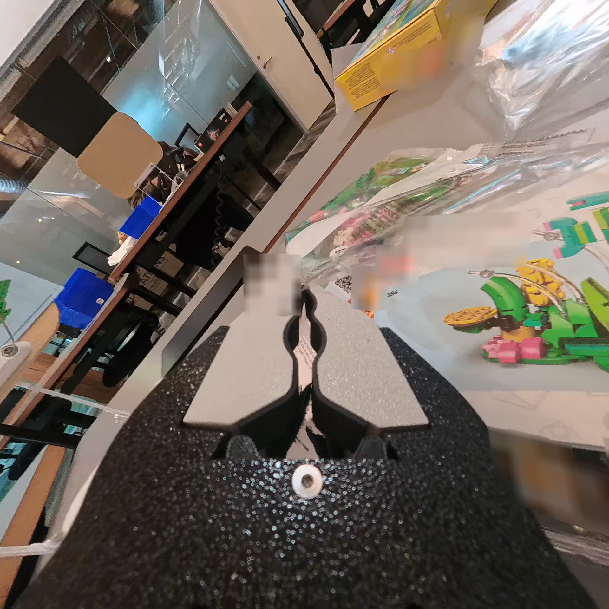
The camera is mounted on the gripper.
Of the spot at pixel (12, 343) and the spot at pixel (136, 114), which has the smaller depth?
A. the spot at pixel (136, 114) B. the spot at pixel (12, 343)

B

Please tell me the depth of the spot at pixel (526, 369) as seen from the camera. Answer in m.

0.1 metres

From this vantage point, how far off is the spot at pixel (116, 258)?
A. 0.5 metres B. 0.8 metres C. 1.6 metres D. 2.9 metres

C

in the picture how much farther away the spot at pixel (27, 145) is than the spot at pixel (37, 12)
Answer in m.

0.4 metres

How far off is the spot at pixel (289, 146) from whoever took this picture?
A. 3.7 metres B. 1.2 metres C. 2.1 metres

A

